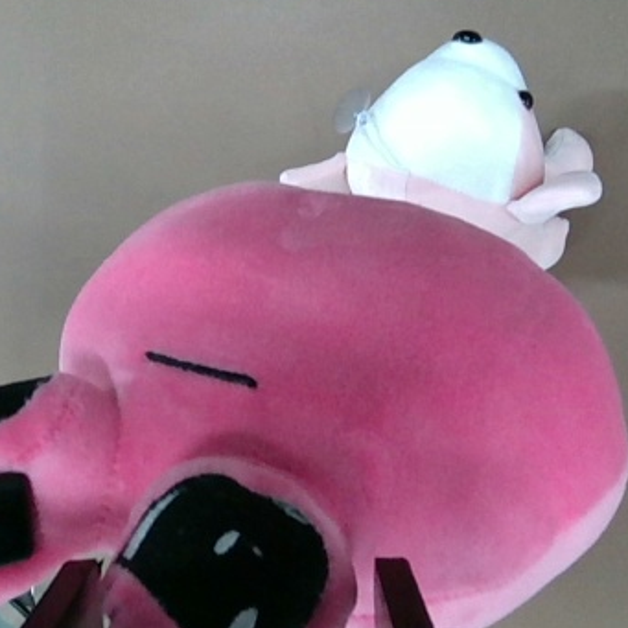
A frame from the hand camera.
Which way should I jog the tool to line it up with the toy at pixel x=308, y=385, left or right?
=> right
